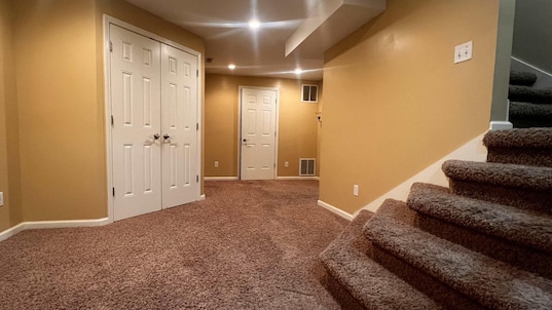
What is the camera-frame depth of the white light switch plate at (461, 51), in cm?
153.7
